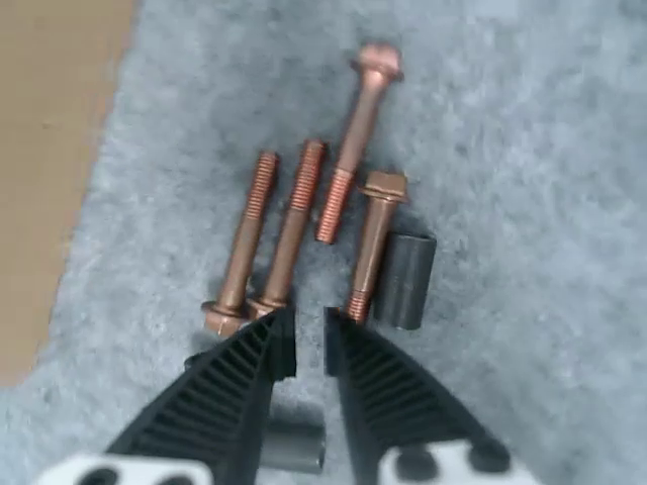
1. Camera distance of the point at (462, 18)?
That's 16.8 centimetres.
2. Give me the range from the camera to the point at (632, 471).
The camera is 17.0 centimetres from the point at (632, 471).
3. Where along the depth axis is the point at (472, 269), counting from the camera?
Close to 17.4 centimetres.
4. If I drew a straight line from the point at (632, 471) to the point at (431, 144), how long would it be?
Approximately 14.4 centimetres.
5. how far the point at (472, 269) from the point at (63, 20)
Somewhere around 17.1 centimetres.
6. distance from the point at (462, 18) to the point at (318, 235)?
About 9.6 centimetres, straight-line.
